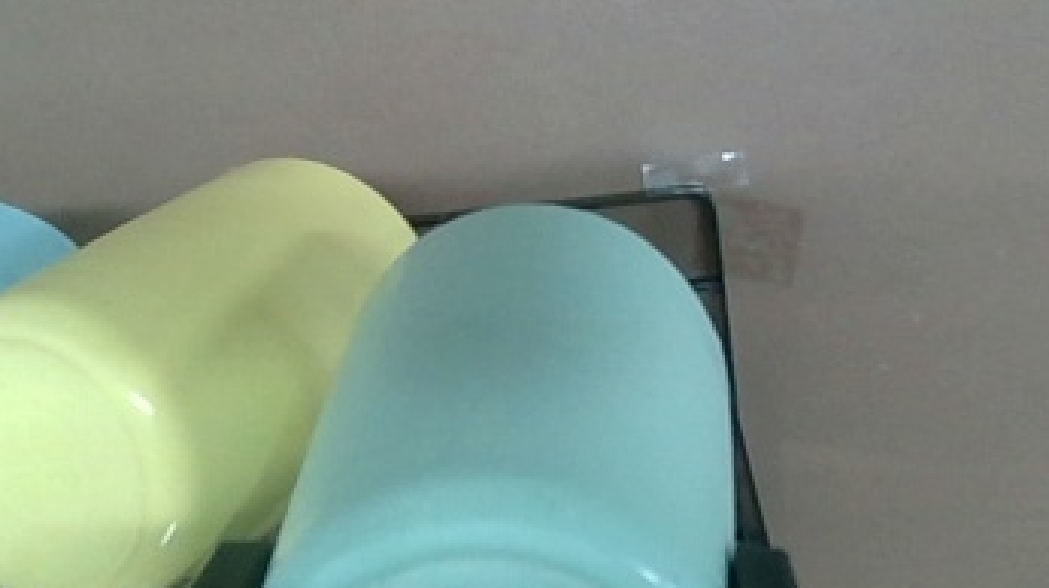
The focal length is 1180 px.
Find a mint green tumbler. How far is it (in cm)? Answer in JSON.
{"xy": [492, 568], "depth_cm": 12.5}
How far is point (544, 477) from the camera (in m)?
0.13
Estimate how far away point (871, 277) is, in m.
0.35
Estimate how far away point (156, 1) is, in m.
0.34
